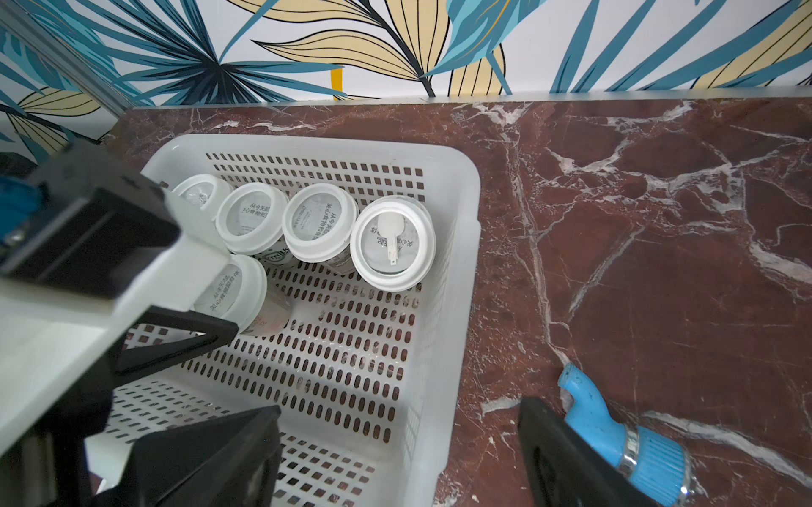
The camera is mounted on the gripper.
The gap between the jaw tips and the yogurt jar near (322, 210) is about twenty-one centimetres.
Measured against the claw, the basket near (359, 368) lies left.
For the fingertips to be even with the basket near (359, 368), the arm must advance thirteen centimetres.
